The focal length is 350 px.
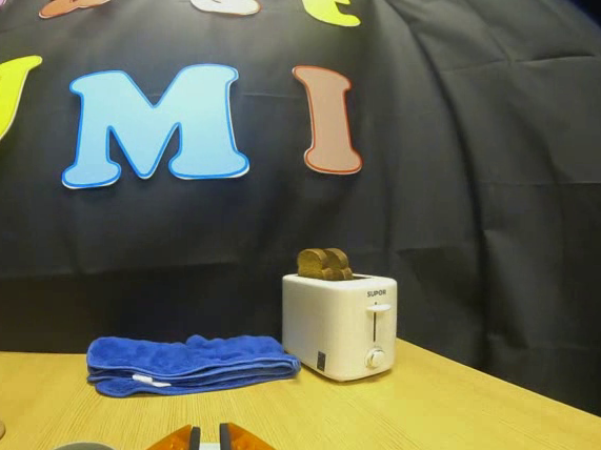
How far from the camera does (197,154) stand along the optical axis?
0.653 metres

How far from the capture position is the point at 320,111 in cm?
78.1

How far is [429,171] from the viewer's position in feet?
2.573

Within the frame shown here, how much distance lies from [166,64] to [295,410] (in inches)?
32.02

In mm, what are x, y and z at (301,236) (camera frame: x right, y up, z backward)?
(3, -26, -719)

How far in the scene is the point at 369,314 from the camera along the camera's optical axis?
466mm

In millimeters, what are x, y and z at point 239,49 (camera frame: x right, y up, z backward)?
(-112, 508, -738)

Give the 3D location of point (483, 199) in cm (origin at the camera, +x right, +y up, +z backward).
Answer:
(43.0, 8.6, -69.9)

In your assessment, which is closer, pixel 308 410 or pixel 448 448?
pixel 448 448

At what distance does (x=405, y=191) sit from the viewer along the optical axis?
813 mm

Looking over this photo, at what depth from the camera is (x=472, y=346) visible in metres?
0.661

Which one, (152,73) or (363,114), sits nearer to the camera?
(152,73)

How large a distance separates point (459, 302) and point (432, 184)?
0.311 m

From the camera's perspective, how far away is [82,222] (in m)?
0.553

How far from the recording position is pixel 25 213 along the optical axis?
506 mm

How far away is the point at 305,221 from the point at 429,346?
1.459ft

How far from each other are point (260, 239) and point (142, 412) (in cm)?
44.2

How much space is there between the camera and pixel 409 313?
76.3 cm

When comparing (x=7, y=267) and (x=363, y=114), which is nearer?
(x=7, y=267)

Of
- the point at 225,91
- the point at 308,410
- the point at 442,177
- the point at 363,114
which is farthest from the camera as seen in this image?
the point at 363,114

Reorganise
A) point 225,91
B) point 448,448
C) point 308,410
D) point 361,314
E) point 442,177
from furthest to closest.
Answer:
point 442,177 > point 225,91 > point 361,314 > point 308,410 > point 448,448

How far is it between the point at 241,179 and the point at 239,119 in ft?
0.520

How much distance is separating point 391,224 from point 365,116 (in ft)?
1.044
